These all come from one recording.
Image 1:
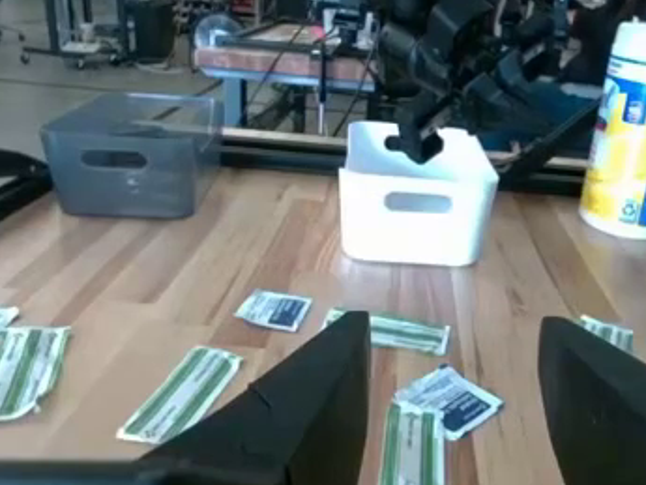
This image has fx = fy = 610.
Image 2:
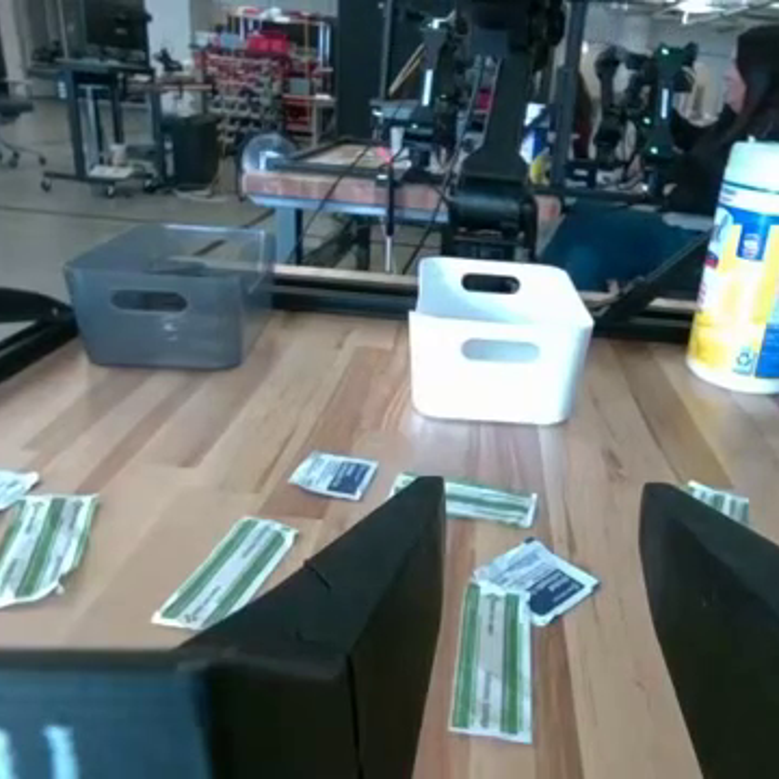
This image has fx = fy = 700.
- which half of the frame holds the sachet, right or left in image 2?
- right
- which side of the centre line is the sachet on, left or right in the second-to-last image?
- right
